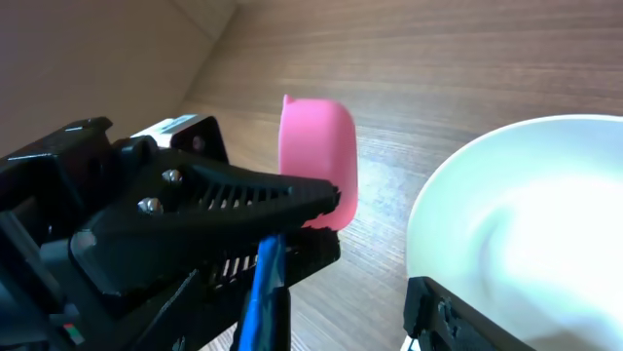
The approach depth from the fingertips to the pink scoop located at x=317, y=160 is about 5.3 centimetres.
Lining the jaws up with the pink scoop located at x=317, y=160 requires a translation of 0.4 centimetres to the right and 2.1 centimetres up.
